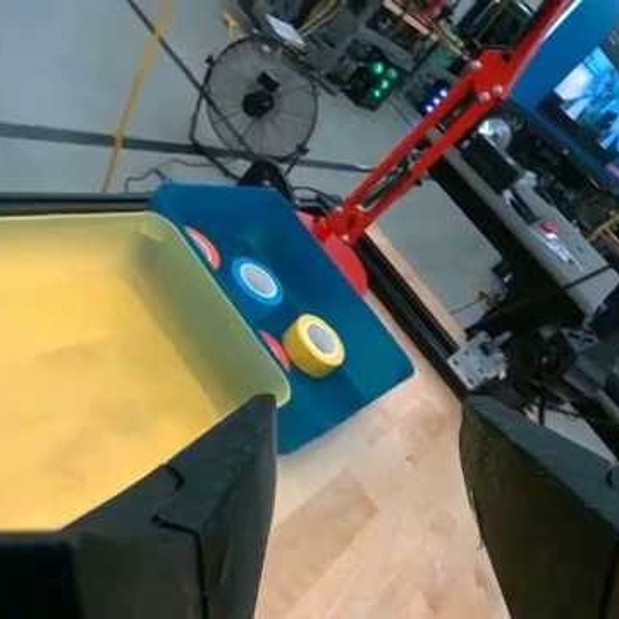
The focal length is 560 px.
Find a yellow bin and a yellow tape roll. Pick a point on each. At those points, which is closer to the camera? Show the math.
Yellow bin: at (9, 355), depth ≈ 35.7 cm
Yellow tape roll: at (312, 341), depth ≈ 54.6 cm
Comparison: 35.7 < 54.6
Closer: yellow bin
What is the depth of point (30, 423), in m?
0.339
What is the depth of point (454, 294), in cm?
319.8
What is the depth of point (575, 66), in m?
0.975
